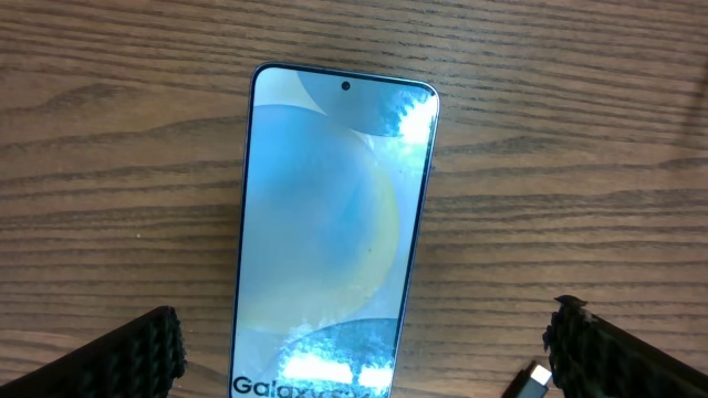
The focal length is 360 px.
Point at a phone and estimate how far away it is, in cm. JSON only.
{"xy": [340, 137], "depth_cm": 14.4}
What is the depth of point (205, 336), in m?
0.170
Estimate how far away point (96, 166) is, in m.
0.156
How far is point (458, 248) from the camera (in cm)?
16.1
